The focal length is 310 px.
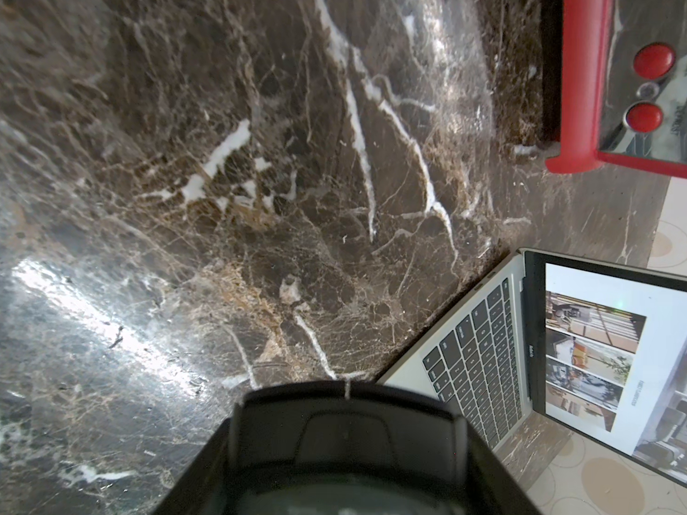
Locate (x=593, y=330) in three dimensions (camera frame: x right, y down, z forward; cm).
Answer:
(21.7, 5.9, 27.1)

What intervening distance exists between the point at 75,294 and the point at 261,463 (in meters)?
0.10

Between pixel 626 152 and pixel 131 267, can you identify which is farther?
pixel 626 152

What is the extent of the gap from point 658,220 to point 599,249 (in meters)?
0.17

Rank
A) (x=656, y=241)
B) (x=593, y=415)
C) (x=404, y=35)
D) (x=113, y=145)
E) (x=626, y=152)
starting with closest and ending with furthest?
(x=113, y=145) < (x=404, y=35) < (x=626, y=152) < (x=593, y=415) < (x=656, y=241)

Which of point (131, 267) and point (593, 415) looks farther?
point (593, 415)

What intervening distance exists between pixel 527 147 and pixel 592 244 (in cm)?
21.2

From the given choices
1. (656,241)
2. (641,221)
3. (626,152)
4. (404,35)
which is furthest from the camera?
(656,241)

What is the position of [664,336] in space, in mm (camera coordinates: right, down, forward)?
(239, 55, 232)

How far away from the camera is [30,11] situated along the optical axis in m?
0.09

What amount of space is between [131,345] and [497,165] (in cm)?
23.7

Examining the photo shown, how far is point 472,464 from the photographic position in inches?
2.94

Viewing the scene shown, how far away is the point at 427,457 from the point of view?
0.06m

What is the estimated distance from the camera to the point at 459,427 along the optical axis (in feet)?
0.24

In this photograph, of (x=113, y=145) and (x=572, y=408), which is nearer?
(x=113, y=145)

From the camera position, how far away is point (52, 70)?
0.308 ft

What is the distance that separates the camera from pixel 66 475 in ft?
0.47

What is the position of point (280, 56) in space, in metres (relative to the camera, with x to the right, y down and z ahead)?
(-0.025, -0.075, 0.124)

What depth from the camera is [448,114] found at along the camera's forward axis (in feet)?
0.59

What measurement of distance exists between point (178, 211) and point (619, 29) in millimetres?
223

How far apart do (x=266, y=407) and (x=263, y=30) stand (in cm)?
12.3

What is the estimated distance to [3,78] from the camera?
0.09 meters

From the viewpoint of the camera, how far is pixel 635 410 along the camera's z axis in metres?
0.31
